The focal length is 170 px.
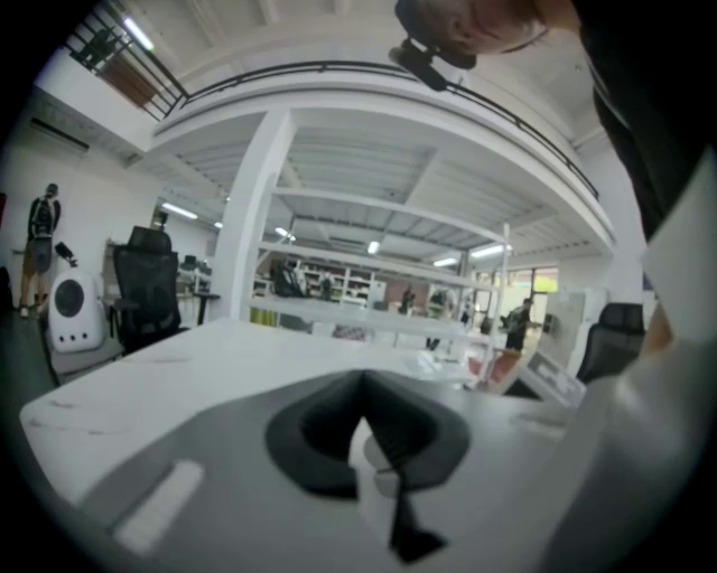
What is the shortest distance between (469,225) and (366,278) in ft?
12.579

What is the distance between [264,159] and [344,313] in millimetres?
1313

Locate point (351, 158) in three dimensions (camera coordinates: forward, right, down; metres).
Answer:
(1.848, -0.113, -1.645)

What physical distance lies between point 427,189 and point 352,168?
45.01 inches

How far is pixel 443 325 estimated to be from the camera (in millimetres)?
1459

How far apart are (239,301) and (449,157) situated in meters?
2.477

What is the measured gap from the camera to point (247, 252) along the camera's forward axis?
1.055 meters

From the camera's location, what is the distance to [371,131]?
1.185 meters

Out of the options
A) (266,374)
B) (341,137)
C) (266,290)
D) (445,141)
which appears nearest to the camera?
(266,374)

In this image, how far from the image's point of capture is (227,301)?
96.4 centimetres

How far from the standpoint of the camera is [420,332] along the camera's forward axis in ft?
3.686

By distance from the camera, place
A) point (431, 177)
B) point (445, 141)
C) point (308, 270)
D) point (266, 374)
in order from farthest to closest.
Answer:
point (308, 270)
point (431, 177)
point (445, 141)
point (266, 374)

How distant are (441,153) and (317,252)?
149.3cm

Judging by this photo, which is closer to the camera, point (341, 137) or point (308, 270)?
point (341, 137)

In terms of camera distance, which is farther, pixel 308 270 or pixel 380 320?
pixel 308 270

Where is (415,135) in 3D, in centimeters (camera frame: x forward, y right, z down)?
(113.5, 47.7, -131.3)

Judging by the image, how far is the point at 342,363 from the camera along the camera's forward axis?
460 millimetres

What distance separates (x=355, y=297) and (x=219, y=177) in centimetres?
433.3

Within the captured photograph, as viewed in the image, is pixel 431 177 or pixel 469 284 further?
pixel 431 177

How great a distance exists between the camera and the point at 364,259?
108.8 cm

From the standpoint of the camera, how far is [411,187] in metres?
2.148

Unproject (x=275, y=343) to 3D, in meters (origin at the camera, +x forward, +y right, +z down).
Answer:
(0.488, -0.270, 0.179)

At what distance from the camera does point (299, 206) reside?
4.322 feet
